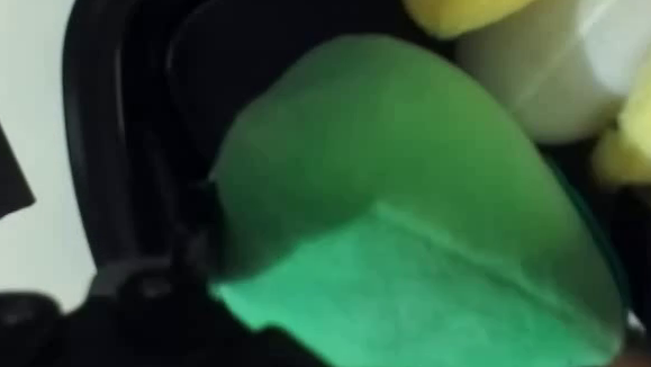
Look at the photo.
### The avocado near x=398, y=213 closer than 8cm to the lens? Answer yes or no.
no

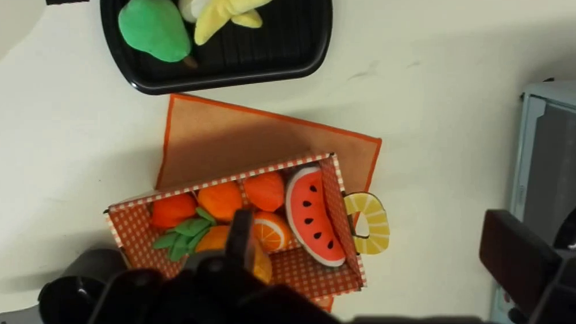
### The spot at pixel x=471, y=27 closer than 20cm to the lens? Answer yes or no.
no

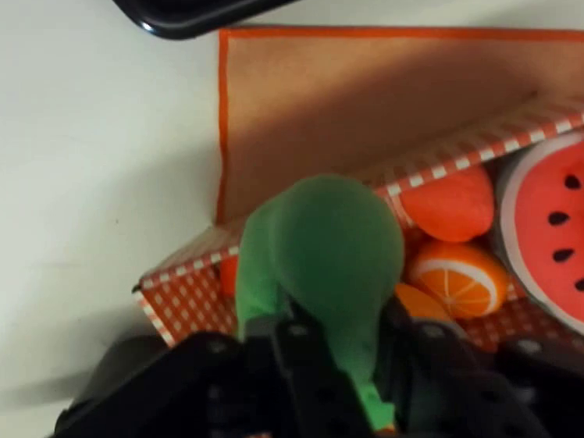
### The avocado plush toy near x=328, y=231 closer than 10cm to the lens? Answer yes or no.
no

